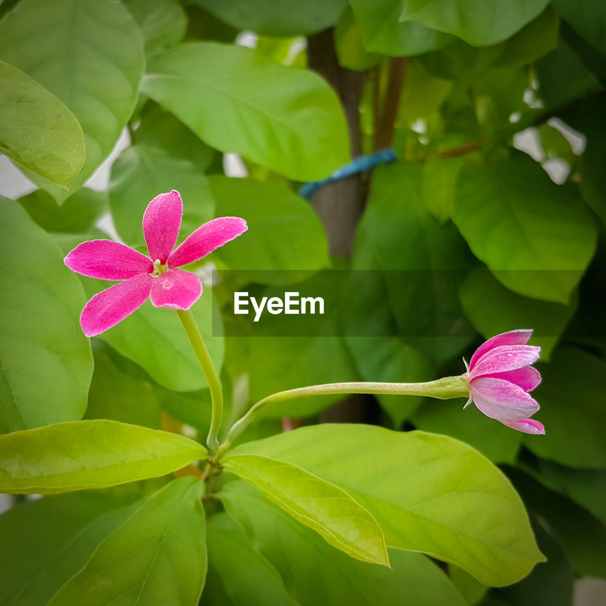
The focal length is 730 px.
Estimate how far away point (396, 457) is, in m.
0.20
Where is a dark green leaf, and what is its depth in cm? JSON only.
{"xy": [253, 108], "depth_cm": 22.9}
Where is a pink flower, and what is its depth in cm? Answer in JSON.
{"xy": [148, 268], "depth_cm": 16.9}
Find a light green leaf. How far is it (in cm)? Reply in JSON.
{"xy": [420, 492], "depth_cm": 19.9}
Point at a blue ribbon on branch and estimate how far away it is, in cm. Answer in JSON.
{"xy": [351, 170], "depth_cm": 26.3}
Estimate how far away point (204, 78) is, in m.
0.23
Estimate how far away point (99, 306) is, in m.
0.16
